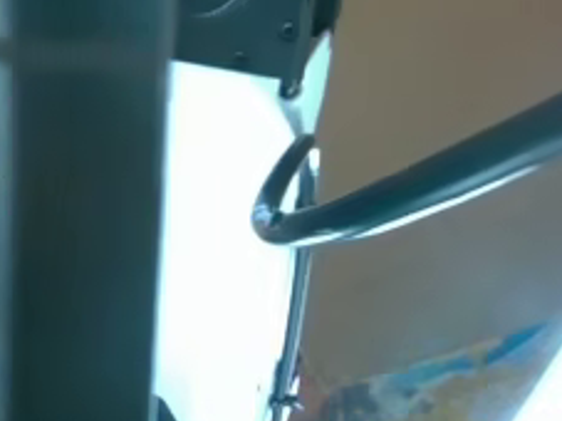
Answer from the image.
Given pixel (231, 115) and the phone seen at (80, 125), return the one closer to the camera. The phone seen at (80, 125).
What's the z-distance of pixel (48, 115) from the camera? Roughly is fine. Approx. 0.05 m.
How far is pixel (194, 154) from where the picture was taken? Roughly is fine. Approx. 0.26 m.
